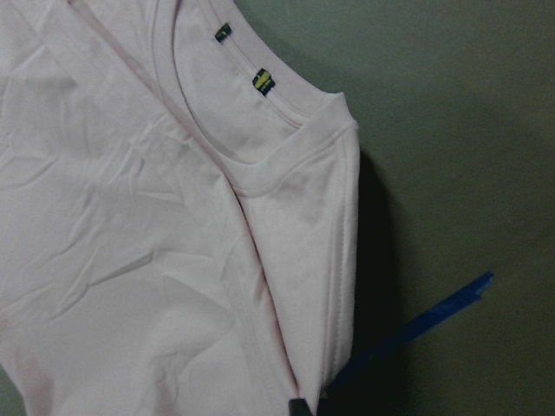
Q: Let me check the distance from point <455, 39> to the yellow tag at <262, 82>. Report lengths in cm.
A: Estimated: 11.6 cm.
Q: Point <486, 250> vs point <72, 125>: is the first one nearer the camera?
A: yes
Q: Is point <170, 295> less than 60 cm away from where the picture was taken?
A: yes
